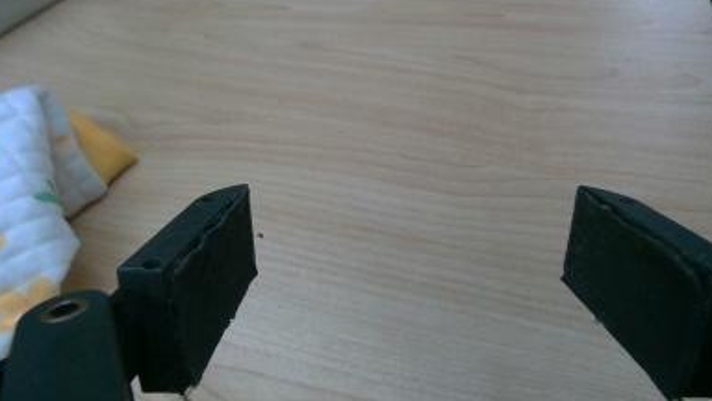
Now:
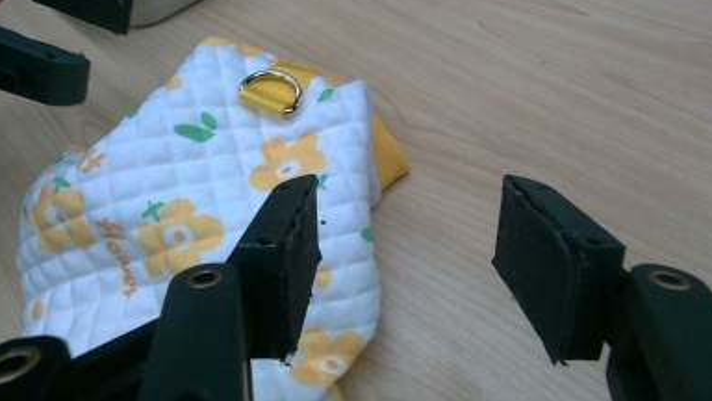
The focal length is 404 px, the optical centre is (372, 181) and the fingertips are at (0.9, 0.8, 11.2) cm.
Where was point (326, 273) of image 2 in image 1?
[0, 236]
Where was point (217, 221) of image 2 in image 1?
out of view
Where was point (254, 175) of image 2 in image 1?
out of view
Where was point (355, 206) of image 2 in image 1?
[23, 177]
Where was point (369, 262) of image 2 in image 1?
[51, 218]
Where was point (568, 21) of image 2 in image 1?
[275, 16]
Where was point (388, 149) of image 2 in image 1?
[103, 143]
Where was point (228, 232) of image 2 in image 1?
out of view
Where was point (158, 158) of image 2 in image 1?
out of view
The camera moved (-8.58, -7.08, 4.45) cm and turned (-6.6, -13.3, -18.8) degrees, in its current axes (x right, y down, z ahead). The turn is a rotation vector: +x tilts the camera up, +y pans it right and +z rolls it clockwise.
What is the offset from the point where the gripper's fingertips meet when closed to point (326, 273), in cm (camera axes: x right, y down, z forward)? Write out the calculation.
Same point in image 1: (0, 236)
Lens distortion: small
Without the rotation = (0, 236) rotated by (6.6, 13.3, 18.8) degrees = (151, 95)
Shift in y = 95 - 273 = -178 px
Pixels from centre = 95 - 181 = -86 px
Depth = (focal length · move down - pixels from centre · move ahead) / shift = (404 · (-7.08) - (-86) · 4.45) / (-178) = (-2860.32 - (-382.7)) / (-178) = -2477.62 / (-178) = 13.9 cm
Right of the camera = (x - centre x) · depth / focal length = (326 - 372) · 13.9 / 404 = -1.6 cm
Down from the camera = (y - centre y) · depth / focal length = (273 - 181) · 13.9 / 404 = 3.2 cm
From the fingertips = (right, down, depth) - fingertips = (-1.6, 3.2, 13.9) - (0.9, 0.8, 11.2) = (-2.5, 2.4, 2.7) cm
Is that point where the fingertips would close? no
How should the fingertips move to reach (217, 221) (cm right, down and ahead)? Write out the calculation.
Same point in image 1: out of view, so can't triangulate
Depth ≈ 13.6 cm
Right of the camera = (x - centre x) · depth / focal length = (217 - 372) · 13.6 / 404 = -5.2 cm
Down from the camera = (y - centre y) · depth / focal length = (221 - 181) · 13.6 / 404 = 1.3 cm
From the fingertips = (right, down, depth) - fingertips = (-5.2, 1.3, 13.6) - (0.9, 0.8, 11.2) = (-6.1, 0.5, 2.4) cm
Is that point where the fingertips would close? no
